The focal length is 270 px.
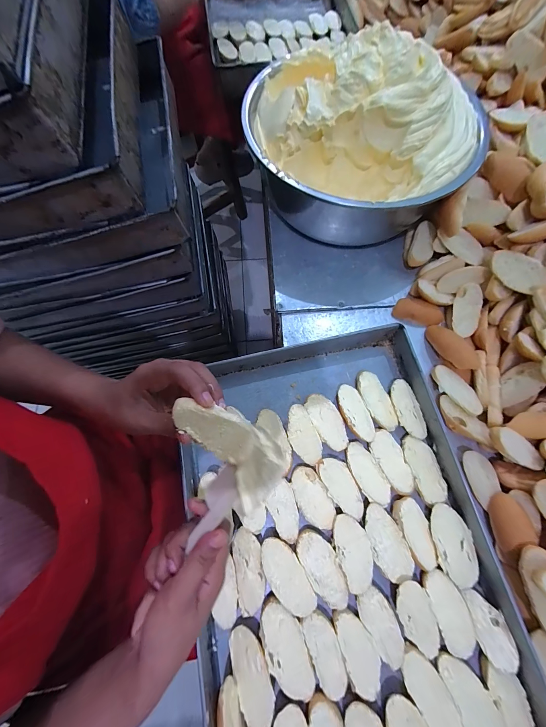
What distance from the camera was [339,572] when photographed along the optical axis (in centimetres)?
35.1

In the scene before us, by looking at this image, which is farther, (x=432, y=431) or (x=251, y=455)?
(x=432, y=431)

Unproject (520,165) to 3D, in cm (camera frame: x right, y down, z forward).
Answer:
(39.7, -31.9, 44.2)

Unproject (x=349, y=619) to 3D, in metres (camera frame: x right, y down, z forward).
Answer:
(0.094, 0.316, 0.339)

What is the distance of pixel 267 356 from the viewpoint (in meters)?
0.423

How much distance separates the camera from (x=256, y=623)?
13.56 inches

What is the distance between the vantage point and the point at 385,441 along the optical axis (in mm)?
405

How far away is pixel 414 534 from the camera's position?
36.0 centimetres

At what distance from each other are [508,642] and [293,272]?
1.924 ft

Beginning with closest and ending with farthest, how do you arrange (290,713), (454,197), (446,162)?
(290,713) → (446,162) → (454,197)

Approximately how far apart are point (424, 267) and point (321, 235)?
19.2 cm

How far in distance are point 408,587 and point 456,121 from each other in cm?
64.4

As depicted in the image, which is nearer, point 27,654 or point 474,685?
point 27,654

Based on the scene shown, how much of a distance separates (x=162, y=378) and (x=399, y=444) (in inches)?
13.46

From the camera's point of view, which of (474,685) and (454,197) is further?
(454,197)

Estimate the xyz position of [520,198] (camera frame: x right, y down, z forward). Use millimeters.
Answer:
(383, -256, 426)

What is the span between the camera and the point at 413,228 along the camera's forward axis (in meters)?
0.527

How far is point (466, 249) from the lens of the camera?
0.491 m

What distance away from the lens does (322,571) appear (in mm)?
354

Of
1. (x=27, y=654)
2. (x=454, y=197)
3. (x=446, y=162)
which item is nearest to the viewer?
(x=27, y=654)

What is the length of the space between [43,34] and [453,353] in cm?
60.7

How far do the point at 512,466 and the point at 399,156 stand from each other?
0.469 meters

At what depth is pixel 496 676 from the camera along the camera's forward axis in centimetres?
32.6
